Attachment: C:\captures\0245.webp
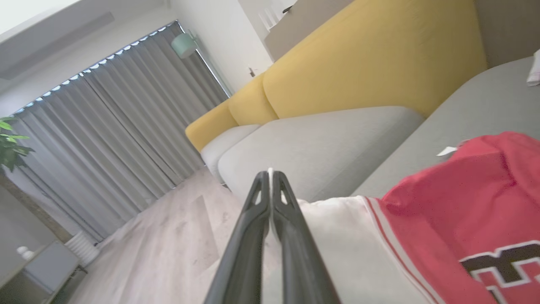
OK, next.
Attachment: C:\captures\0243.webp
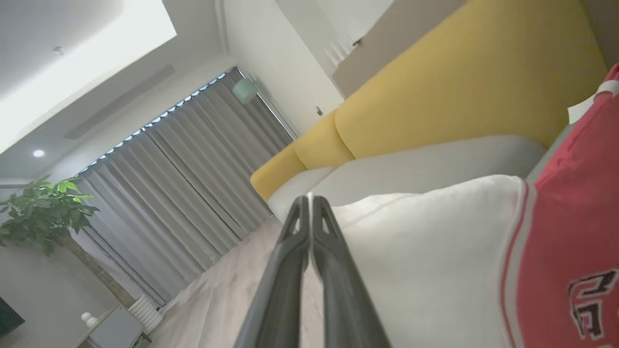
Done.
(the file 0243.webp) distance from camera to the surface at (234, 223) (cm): 338.4
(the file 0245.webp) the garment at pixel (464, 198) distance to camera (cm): 20.4
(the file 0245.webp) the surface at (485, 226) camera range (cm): 18.2
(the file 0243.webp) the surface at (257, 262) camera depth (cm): 215.6
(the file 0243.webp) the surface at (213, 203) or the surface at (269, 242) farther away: surface at (213, 203)
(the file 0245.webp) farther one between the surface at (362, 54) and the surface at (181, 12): surface at (181, 12)
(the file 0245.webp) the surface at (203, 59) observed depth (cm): 322.3
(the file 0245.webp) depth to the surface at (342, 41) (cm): 71.7
